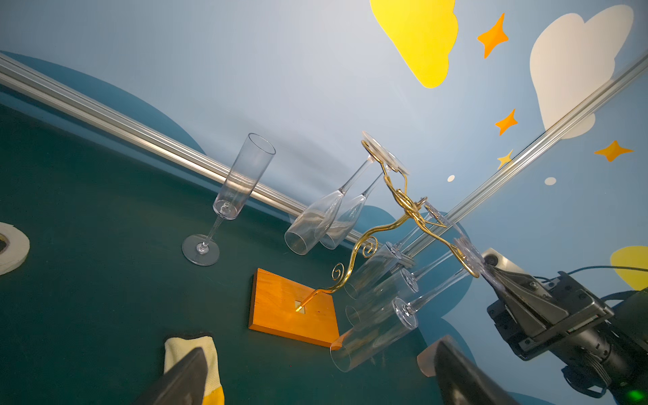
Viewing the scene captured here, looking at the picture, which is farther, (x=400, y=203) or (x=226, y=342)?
(x=226, y=342)

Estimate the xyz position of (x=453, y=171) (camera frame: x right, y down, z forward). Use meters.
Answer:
(0.425, -0.146, 0.719)

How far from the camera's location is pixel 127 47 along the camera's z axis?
37.1 centimetres

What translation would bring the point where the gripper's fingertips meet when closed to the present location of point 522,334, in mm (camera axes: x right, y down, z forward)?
(232, 70, 162)

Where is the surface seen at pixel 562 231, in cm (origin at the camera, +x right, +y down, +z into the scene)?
(66.9, 2.6, 62.4)

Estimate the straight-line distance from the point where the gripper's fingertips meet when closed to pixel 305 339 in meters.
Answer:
0.388

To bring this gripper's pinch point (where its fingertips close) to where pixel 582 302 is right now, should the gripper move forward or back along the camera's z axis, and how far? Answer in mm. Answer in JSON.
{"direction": "forward", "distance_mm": 135}

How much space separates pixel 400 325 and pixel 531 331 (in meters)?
0.136

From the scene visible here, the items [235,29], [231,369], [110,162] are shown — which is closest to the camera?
[231,369]

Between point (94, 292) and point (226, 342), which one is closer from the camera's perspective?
point (94, 292)

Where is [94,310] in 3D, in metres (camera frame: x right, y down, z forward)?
(-0.282, 0.104, 0.283)

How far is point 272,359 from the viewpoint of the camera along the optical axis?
1.282 feet

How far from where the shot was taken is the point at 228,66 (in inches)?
16.53

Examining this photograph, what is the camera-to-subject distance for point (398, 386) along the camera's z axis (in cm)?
55.0

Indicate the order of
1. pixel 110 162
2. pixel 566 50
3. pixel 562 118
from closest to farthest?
pixel 110 162 < pixel 566 50 < pixel 562 118

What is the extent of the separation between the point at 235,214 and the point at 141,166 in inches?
9.97

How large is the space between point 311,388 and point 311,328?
93mm

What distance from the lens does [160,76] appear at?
1.334 feet

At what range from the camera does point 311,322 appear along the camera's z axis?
47.0 centimetres

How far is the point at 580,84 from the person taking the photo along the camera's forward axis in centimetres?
60.1

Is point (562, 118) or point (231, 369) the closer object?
point (231, 369)

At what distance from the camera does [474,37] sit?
473 mm

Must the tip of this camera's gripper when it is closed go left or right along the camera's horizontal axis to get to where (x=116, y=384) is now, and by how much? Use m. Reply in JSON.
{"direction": "left", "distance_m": 0.231}

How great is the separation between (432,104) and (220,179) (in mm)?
537

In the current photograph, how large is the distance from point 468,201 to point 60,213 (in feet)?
3.349

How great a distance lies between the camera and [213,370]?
1.021 ft

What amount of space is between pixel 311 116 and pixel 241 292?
0.379 metres
